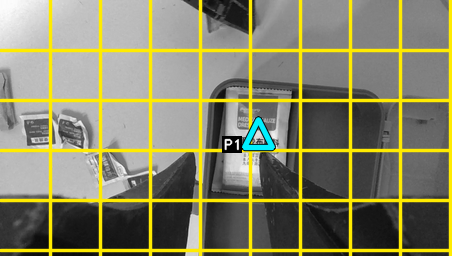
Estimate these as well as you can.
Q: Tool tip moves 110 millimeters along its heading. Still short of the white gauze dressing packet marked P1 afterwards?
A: No
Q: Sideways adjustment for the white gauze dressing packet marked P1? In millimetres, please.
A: 28 millimeters right
